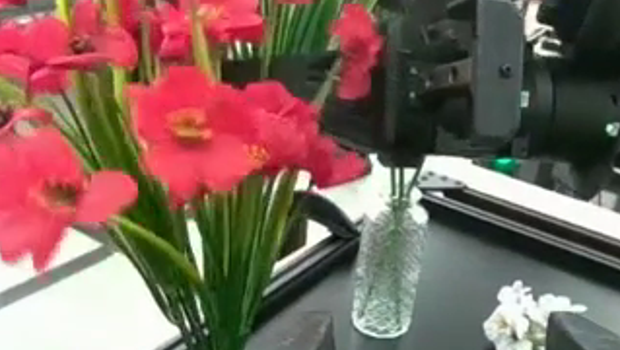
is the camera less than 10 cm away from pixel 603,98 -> Nope
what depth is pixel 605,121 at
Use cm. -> 30.8 cm
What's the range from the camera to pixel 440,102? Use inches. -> 10.6 in
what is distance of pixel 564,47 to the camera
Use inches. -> 12.3 in
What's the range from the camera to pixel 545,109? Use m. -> 0.301 m
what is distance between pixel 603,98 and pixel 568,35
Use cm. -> 3.6 cm
